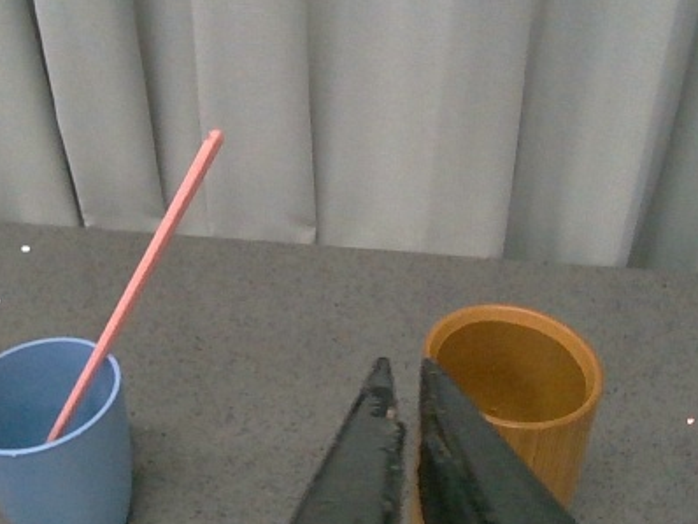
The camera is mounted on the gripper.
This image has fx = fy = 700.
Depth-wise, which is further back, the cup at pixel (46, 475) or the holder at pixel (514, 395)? Looks like the holder.
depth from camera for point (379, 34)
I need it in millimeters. 539 mm, roughly.
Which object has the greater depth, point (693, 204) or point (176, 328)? My answer is point (693, 204).
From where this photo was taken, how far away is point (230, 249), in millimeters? 627 mm or so.
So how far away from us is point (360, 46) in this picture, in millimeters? Point (360, 46) sits about 552 mm away.
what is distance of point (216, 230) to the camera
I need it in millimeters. 643 mm, roughly.
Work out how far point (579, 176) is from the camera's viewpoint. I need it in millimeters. About 603 mm.
